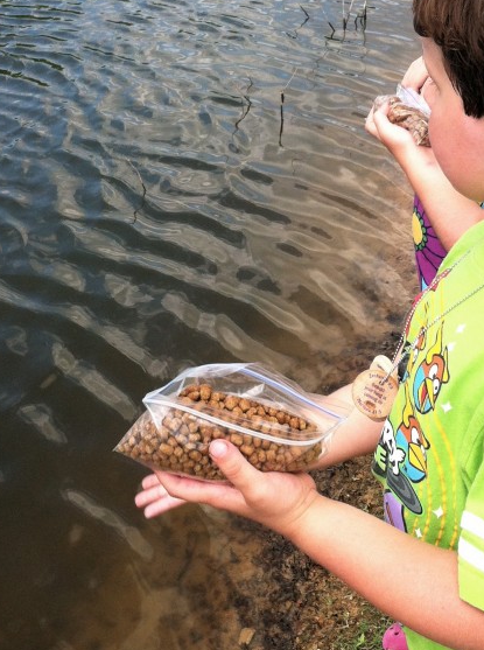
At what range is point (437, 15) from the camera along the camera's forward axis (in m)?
1.24

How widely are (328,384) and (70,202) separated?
2650 millimetres

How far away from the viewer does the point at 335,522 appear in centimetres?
146

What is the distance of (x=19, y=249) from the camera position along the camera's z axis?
5449mm

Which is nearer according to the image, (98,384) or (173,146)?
(98,384)

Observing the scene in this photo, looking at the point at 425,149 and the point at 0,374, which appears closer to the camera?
the point at 425,149

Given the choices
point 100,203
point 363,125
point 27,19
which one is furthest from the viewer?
point 27,19

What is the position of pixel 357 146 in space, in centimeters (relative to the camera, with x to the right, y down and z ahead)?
(96, -148, 641)

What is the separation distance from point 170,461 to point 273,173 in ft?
15.5

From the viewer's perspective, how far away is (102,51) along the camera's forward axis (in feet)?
25.7

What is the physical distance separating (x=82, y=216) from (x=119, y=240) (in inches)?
17.8

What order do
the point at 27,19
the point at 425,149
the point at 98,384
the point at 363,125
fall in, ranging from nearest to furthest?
the point at 425,149, the point at 98,384, the point at 363,125, the point at 27,19

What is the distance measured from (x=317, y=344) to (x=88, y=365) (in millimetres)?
1319

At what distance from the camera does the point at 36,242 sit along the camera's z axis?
5.52 m

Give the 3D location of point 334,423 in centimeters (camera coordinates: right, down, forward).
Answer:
(21, 21, 179)

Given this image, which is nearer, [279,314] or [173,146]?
[279,314]

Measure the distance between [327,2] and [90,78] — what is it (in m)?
3.20

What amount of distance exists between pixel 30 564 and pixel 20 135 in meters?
4.08

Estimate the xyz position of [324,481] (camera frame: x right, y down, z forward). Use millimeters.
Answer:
(379, 701, 3699)

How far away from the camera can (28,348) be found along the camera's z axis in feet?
15.5

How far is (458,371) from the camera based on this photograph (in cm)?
129

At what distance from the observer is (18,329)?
484 centimetres

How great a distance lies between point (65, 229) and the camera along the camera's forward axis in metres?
5.63
